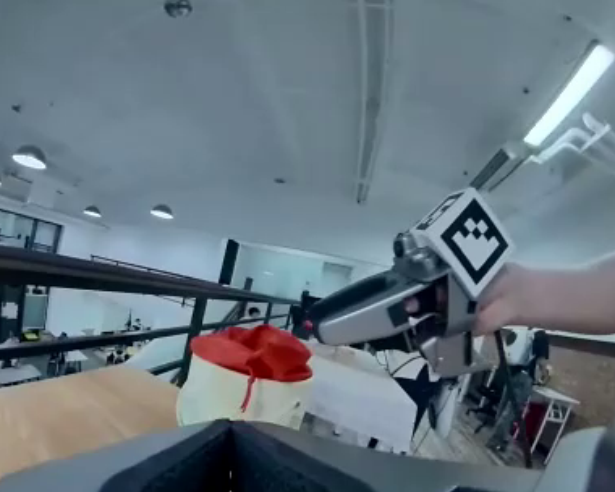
Prompt: Estimate depth: the spot at pixel (347, 143). Measure in meters. Tell me briefly.
Response: I'd say 3.91 meters.

Prompt: Looking at this photo, what's the depth of the spot at pixel (340, 131) (meters)? Tell me briefly.
Response: 3.68 meters or so.

Prompt: the spot at pixel (178, 377) or the spot at pixel (75, 232) nearer to camera
Tell me briefly.
Response: The closer one is the spot at pixel (178, 377).

Prompt: I'd like the distance from the camera to the spot at pixel (296, 191). Measure in meters. Tell me briefly.
Response: Close to 5.52 meters.

Prompt: how far away is the spot at pixel (109, 256) from the camera in this shot
Measure in meters. Tell me briefly.
Response: 5.21 meters from the camera.

Prompt: the spot at pixel (301, 220) further than 7 meters from cam
Response: No

